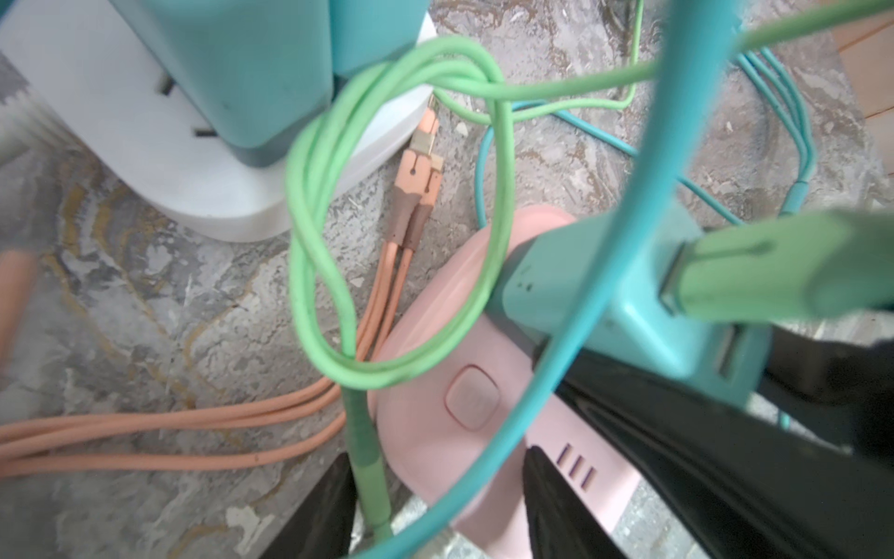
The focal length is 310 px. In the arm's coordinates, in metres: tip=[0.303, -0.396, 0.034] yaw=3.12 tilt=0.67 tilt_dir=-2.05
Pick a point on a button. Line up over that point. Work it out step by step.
Button: at (473, 392)
Where the gripper would land: (436, 467)
Gap right in the image ~ 0.010 m
Gap up in the image ~ 0.020 m
Image right, in the arm's axes = (cos(yaw), sin(yaw)) = (cos(3.12), sin(3.12)) = (-1.000, 0.022)
Image up, in the arm's axes = (-sin(yaw), cos(yaw)) = (-0.022, -1.000)
Move = gap right * image right + gap up * image up = 0.010 * (-1.000, 0.022) + 0.020 * (-0.022, -1.000) = (-0.010, -0.020) m
New position = tip + move = (0.303, -0.396) + (-0.010, -0.020) = (0.293, -0.416) m
Length of the move = sqrt((-0.010)**2 + (-0.020)**2) = 0.022 m
Lined up before the move (within 0.02 m)? 0.022 >= 0.02, so no
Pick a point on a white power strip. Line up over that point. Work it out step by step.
White power strip: at (72, 47)
Where the gripper would land: (436, 467)
Gap right in the image ~ -0.087 m
Gap up in the image ~ 0.096 m
Image right, in the arm's axes = (cos(yaw), sin(yaw)) = (cos(3.12), sin(3.12)) = (-1.000, 0.022)
Image up, in the arm's axes = (-sin(yaw), cos(yaw)) = (-0.022, -1.000)
Move = gap right * image right + gap up * image up = -0.087 * (-1.000, 0.022) + 0.096 * (-0.022, -1.000) = (0.085, -0.098) m
New position = tip + move = (0.303, -0.396) + (0.085, -0.098) = (0.388, -0.494) m
Length of the move = sqrt(0.085**2 + (-0.098)**2) = 0.130 m
Lined up before the move (within 0.02 m)? 0.130 >= 0.02, so no
